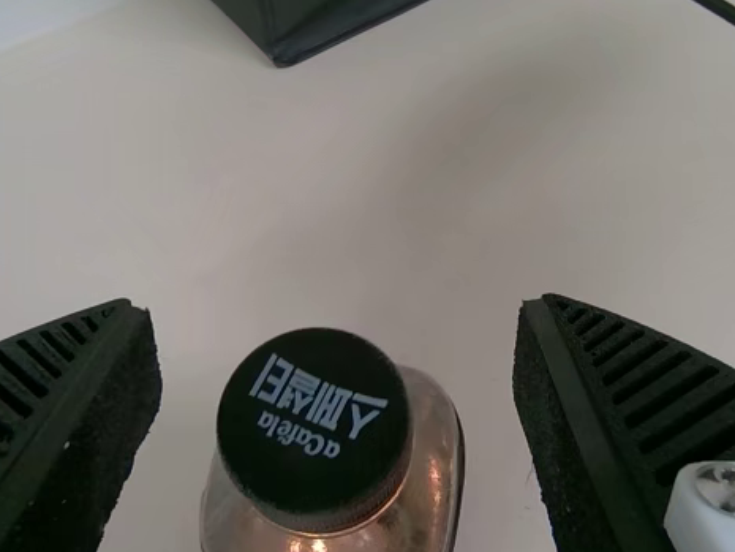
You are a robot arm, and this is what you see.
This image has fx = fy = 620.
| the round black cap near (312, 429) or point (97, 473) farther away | The round black cap near (312, 429) |
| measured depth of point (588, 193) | 351mm |
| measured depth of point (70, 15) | 440mm |
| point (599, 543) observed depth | 75mm |
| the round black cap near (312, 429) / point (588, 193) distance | 281mm |
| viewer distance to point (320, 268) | 333mm |
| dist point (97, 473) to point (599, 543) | 72mm |
